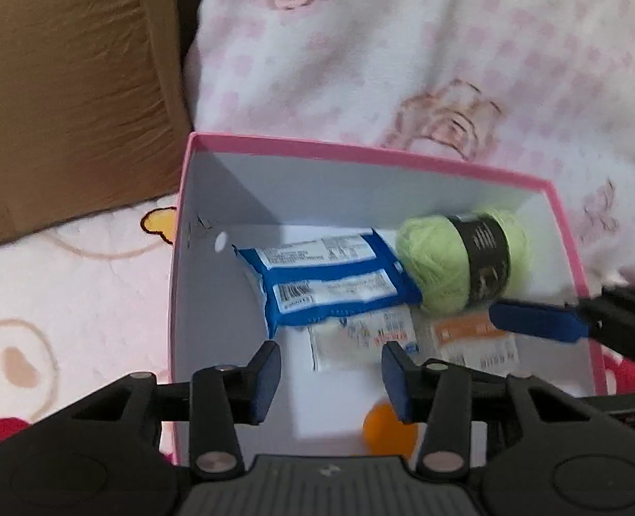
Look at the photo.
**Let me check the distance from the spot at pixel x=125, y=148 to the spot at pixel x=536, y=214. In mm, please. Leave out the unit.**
327

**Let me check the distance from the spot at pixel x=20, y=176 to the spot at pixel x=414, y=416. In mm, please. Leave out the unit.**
275

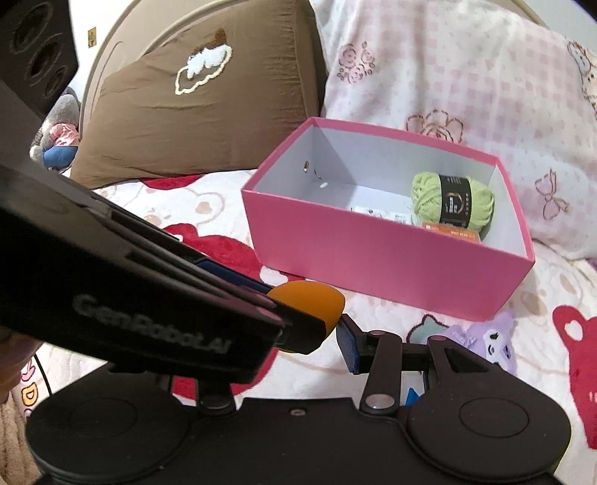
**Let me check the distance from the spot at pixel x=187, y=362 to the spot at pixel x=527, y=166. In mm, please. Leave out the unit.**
456

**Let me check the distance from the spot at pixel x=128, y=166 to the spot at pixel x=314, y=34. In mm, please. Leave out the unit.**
452

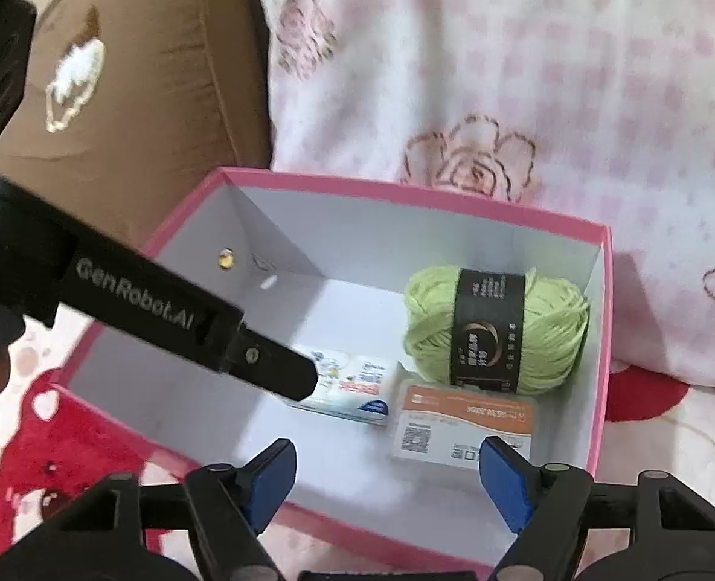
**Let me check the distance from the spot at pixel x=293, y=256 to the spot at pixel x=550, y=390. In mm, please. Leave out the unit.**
229

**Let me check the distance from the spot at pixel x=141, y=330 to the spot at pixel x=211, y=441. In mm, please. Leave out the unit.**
223

